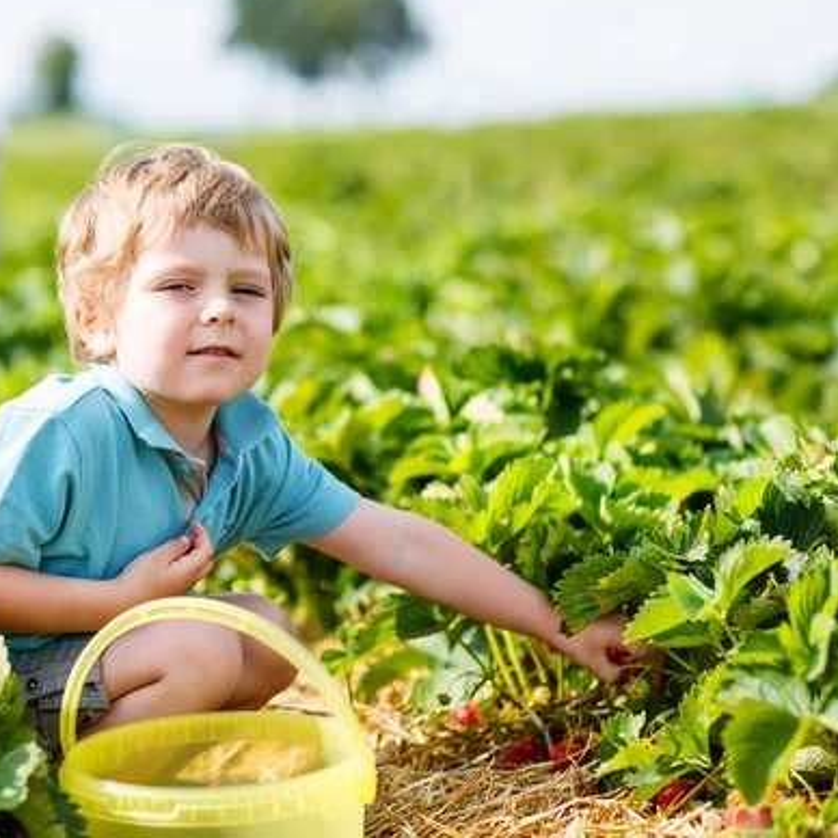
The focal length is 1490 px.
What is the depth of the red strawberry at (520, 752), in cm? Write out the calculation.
Endpoints: (498, 760), (548, 752)
True span ≈ 9.8 cm
Span in the image = √((548 - 498)² + (760 - 752)²) = 51 px
Distance from the camera = focal length · true span / span in the image = 1490 · 9.8 / 51 = 286.3 cm
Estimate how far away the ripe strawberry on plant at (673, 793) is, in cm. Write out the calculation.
Endpoints: (655, 807), (692, 780)
True span ≈ 7.5 cm
Span in the image = √((692 - 655)² + (807 - 780)²) = 46 px
Distance from the camera = focal length · true span / span in the image = 1490 · 7.5 / 46 = 242.9 cm
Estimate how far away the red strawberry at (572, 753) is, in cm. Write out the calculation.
Endpoints: (552, 764), (590, 735)
True span ≈ 9.2 cm
Span in the image = √((590 - 552)² + (764 - 735)²) = 48 px
Distance from the camera = focal length · true span / span in the image = 1490 · 9.2 / 48 = 285.6 cm
